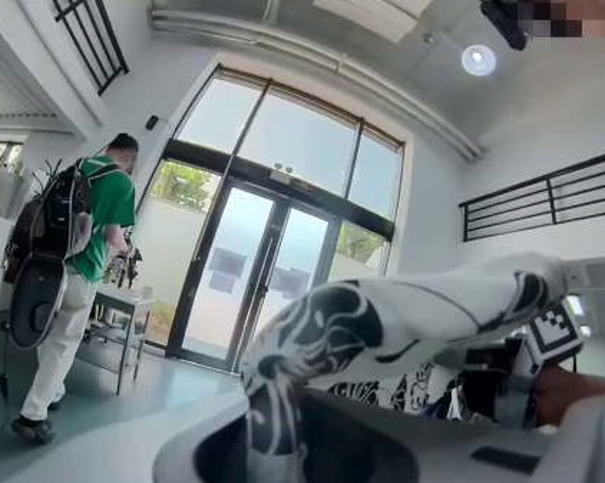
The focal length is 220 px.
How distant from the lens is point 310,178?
3.110 m

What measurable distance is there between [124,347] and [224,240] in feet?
5.485

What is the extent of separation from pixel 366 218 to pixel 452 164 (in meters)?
2.313

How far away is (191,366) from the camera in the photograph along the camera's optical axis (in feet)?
6.631

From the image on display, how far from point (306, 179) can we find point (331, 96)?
1.628 meters

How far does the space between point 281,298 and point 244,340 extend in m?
0.701

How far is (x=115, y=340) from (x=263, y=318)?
1661 mm

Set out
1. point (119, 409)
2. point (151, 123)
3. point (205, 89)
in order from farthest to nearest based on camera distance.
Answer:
point (205, 89), point (151, 123), point (119, 409)

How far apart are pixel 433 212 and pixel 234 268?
315.1 centimetres

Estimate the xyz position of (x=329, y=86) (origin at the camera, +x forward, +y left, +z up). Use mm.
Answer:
(3222, -457, 2496)

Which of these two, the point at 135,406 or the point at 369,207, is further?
the point at 369,207

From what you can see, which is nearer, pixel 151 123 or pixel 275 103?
pixel 151 123

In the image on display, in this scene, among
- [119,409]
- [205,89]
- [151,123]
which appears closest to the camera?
[119,409]

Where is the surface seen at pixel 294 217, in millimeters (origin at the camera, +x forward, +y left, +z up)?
(2910, 103, 328)

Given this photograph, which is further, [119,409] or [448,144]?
[448,144]

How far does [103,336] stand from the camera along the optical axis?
1113 mm

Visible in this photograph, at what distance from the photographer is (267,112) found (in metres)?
3.166

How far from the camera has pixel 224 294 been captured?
2432 millimetres

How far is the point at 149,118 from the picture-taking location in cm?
227.7

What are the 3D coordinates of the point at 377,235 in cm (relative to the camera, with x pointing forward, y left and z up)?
(323.4, -113.3, 10.4)

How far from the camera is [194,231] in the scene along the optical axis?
97.75 inches

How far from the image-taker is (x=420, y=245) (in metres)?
3.081

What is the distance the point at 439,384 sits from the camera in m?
0.248
